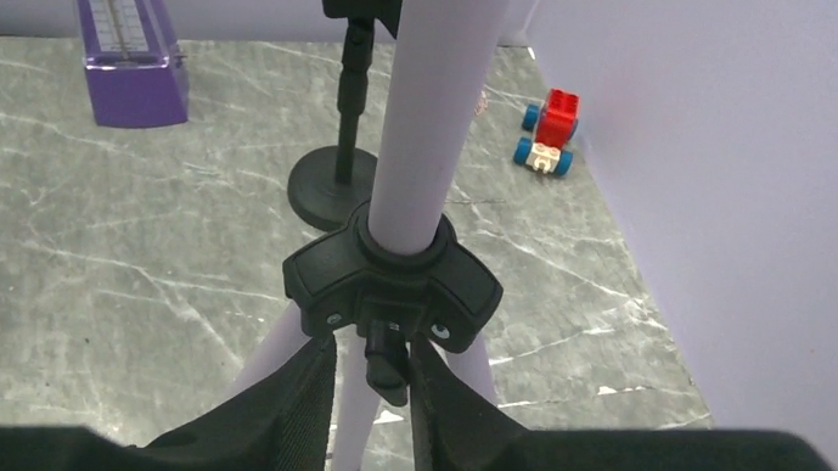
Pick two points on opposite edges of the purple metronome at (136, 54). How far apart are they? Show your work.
Real size ≈ 9.0 cm
Edges: (85, 61), (179, 49)
Size in pixels = √((179 − 85)² + (61 − 49)²) = 95 px
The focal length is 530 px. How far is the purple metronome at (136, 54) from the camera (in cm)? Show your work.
Depth = focal length × real size ÷ size in pixels = 530 × 9.0 ÷ 95 = 50.2 cm
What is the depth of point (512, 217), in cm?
56.2
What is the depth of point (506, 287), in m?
0.510
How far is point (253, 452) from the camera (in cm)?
6.8
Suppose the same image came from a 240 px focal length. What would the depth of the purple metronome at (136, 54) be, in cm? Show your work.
Depth = focal length × real size ÷ size in pixels = 240 × 9.0 ÷ 95 = 22.7 cm
